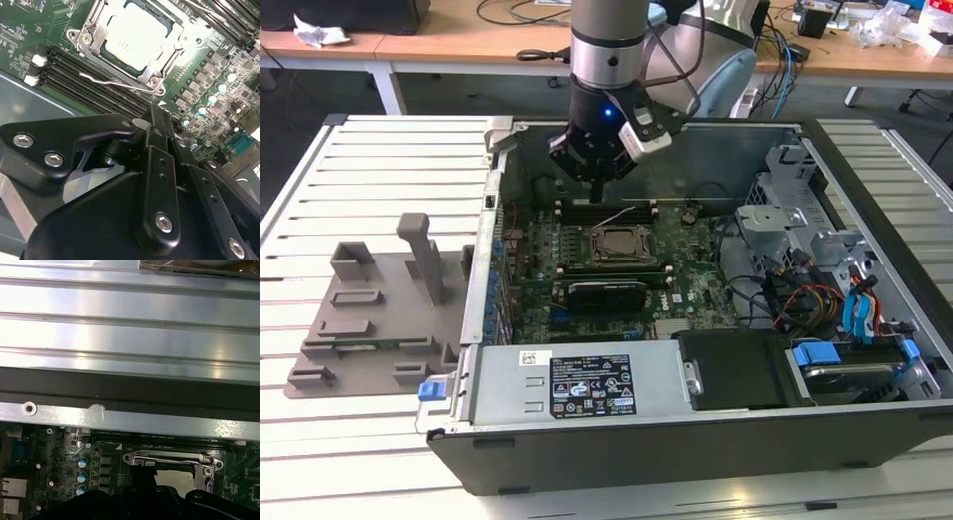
Question: how far is pixel (4, 131) from the socket at (132, 40) in real life
Give it in cm.
Answer: 13.8 cm

Question: Say the depth of the socket at (132, 40). Give it in cm.
Answer: 18.0 cm

Question: When you look at this picture and think about how far things are from the camera, which would you say is nearer, pixel (110, 127) or pixel (4, 131)?
Answer: pixel (4, 131)

Question: how far is it pixel (4, 185) to pixel (177, 112)
Give it in cm.
Answer: 17.9 cm

Question: How far is pixel (177, 112) beyond pixel (20, 141) as seen from the camera (cm)?
Answer: 15.1 cm

